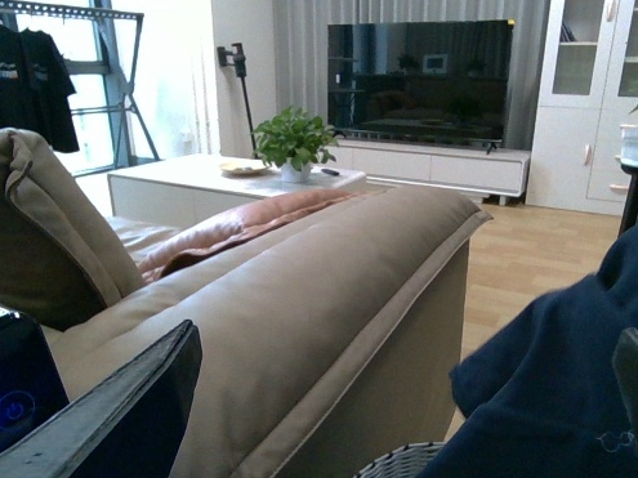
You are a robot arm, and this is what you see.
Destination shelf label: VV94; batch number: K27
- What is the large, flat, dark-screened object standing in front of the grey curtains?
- A television
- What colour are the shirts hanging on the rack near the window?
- The hanging shirts are black.
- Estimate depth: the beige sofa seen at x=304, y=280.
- Roughly 64.2 cm.
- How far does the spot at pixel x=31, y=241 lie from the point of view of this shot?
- Roughly 61.1 cm.
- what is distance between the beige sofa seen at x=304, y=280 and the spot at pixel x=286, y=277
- Roughly 2.3 cm.
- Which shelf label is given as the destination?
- VV94
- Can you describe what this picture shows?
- It shows a living room seen from beside a padded sofa, with a low table holding a potted plant, a large television, a white cabinet and clothes hanging by a window.
